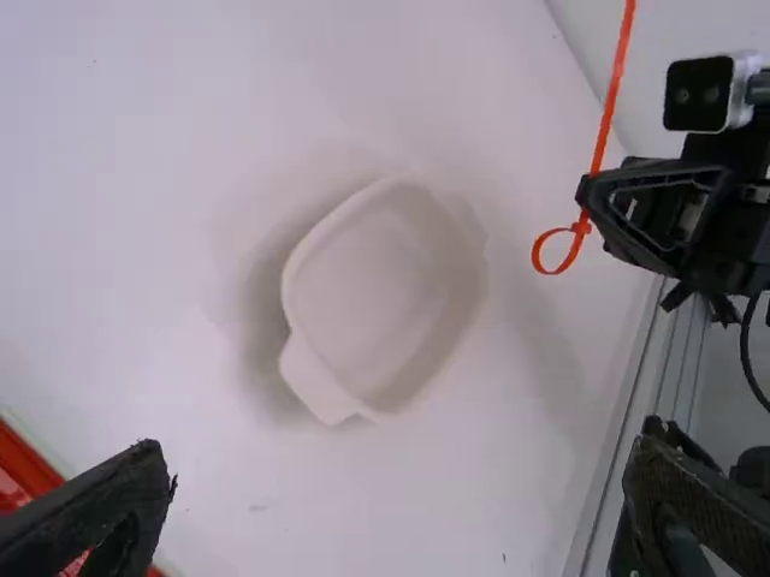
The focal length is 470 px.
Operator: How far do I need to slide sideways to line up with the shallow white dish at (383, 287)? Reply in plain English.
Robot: Lining my fingers up with the shallow white dish at (383, 287) takes a sideways move of 10 mm to the left.
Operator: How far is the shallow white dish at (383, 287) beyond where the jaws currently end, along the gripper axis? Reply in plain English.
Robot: The forward distance from the fingertips along the tool axis to the shallow white dish at (383, 287) is 278 mm.
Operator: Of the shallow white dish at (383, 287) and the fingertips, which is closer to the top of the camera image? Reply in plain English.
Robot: The shallow white dish at (383, 287) is nearer the top of the camera image than the fingertips.
